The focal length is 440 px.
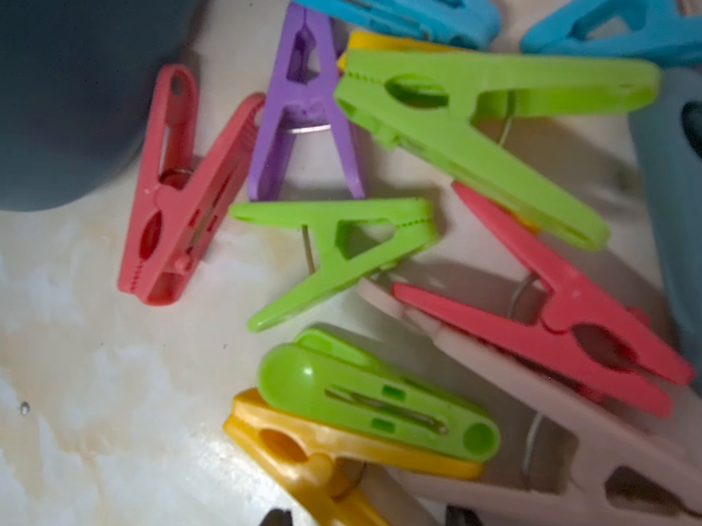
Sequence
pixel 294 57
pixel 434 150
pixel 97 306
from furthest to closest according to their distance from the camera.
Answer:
pixel 97 306 → pixel 294 57 → pixel 434 150

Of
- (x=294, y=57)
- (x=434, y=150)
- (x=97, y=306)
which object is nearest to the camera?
(x=434, y=150)

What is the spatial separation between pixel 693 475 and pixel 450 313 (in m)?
0.054

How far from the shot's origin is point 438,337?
9.1 cm

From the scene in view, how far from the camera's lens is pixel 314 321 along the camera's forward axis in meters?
0.110

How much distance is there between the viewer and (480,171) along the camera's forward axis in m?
0.081

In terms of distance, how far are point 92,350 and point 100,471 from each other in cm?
3.1

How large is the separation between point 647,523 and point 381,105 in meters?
0.090

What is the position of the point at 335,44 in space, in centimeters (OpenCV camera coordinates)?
(-0.3, -4.7, 10.6)

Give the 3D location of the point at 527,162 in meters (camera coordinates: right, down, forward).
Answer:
(0.040, -0.021, 0.099)

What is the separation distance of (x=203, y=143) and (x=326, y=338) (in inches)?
2.39

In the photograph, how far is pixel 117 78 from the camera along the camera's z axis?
0.105 m

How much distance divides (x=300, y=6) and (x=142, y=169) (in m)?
0.053

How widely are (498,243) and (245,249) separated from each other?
0.064 m

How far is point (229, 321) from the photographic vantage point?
0.383 feet

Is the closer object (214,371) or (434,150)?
(434,150)

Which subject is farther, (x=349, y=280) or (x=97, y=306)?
(x=97, y=306)

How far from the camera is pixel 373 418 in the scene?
3.58 inches

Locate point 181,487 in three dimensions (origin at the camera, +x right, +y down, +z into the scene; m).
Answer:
(-0.045, 0.056, 0.116)

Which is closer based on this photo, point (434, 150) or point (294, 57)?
point (434, 150)

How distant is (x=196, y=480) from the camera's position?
11.5 cm

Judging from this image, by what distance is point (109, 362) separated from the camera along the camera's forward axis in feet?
0.414

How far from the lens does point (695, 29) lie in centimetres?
8.3
